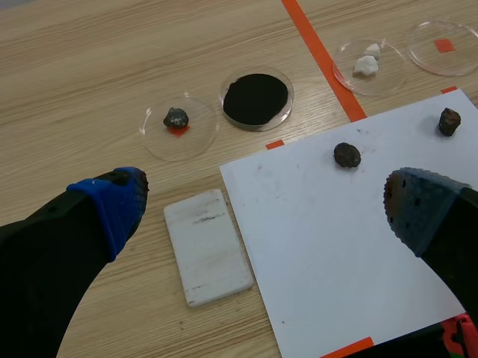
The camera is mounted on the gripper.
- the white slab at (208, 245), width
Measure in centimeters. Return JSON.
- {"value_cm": 6.3}
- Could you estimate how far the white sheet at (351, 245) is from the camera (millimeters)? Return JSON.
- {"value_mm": 282}
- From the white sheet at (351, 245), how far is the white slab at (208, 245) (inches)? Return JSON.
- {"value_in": 5.4}
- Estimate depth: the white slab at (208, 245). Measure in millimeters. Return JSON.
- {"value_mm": 283}
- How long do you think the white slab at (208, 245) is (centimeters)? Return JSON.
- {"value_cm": 10.2}
